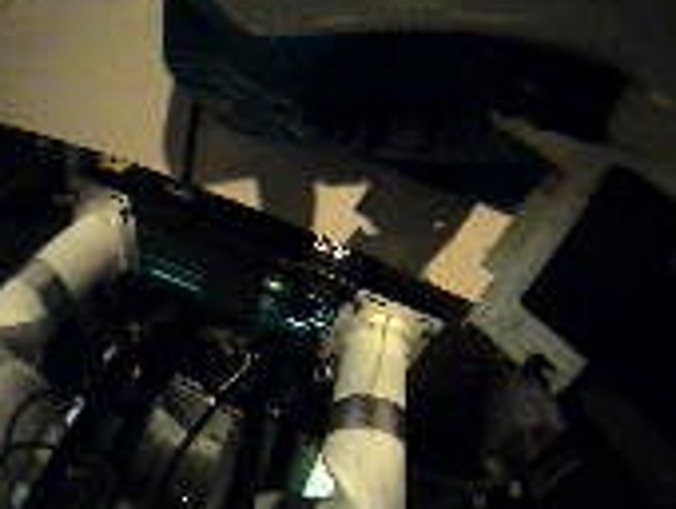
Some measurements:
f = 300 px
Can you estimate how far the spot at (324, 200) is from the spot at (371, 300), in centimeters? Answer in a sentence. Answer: My estimate is 16.8 centimetres.
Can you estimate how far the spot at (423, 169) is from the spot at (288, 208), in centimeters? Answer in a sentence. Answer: My estimate is 13.7 centimetres.
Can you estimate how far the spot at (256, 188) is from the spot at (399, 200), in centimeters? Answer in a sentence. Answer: My estimate is 14.1 centimetres.
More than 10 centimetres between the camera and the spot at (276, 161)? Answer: yep
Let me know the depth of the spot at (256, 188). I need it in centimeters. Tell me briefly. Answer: 30.6 centimetres from the camera.
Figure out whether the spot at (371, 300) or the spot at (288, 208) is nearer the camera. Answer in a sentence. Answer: The spot at (288, 208) is nearer the lens.
